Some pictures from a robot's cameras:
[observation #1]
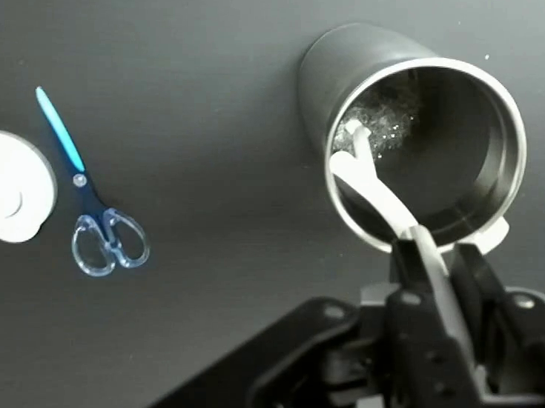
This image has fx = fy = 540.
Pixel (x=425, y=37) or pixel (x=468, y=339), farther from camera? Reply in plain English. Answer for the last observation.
Looks like pixel (x=425, y=37).
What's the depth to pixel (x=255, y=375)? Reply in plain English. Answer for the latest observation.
About 99 mm from the camera.
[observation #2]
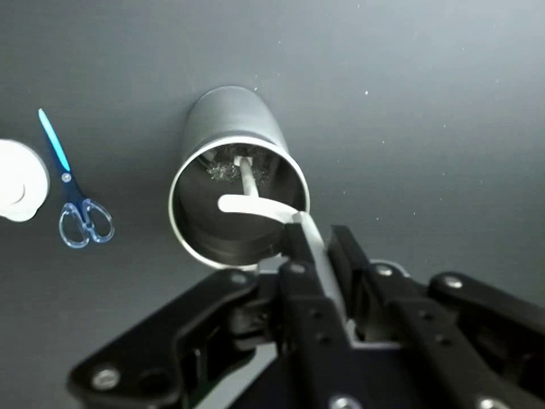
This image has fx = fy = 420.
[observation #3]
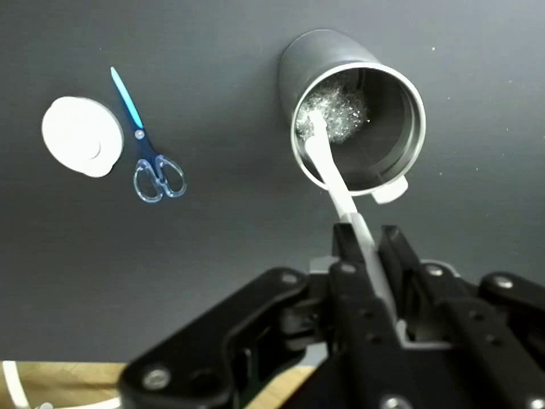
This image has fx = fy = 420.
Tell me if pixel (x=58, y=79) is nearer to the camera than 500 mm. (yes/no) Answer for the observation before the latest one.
Yes
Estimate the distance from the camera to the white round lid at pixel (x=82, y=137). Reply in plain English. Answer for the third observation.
Depth: 484 mm.
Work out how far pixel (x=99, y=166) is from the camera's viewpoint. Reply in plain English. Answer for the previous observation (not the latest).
Roughly 455 mm from the viewpoint.
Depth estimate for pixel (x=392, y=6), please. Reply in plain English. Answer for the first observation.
Depth: 412 mm.
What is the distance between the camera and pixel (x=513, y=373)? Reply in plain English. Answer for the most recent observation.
That's 75 mm.
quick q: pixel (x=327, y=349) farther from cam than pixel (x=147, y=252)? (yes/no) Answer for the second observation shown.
No
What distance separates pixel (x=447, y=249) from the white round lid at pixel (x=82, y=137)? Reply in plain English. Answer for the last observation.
~483 mm
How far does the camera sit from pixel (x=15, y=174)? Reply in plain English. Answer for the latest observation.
About 519 mm.
